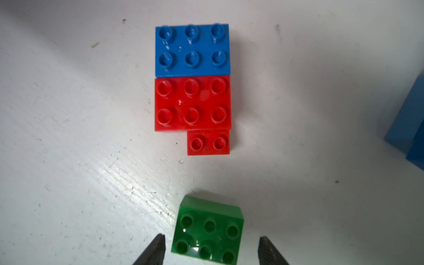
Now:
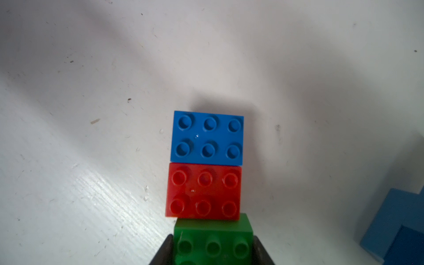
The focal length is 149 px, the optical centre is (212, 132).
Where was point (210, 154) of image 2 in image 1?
moved
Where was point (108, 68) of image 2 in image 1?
out of view
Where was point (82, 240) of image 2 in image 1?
[97, 158]
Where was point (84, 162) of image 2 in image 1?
[90, 81]
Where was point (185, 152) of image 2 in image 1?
moved
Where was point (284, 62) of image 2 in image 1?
out of view
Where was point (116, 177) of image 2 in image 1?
[120, 93]
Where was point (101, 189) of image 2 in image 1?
[108, 106]
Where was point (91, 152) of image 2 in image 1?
[95, 71]
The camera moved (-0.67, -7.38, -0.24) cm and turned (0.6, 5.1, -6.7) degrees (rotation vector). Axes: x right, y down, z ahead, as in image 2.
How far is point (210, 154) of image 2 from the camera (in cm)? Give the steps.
Match in image 1: it moved, so can't triangulate
Depth by eye ≈ 8.4 cm
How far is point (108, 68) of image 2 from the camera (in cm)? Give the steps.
Match in image 1: out of view, so can't triangulate
Depth by eye ≈ 11.7 cm
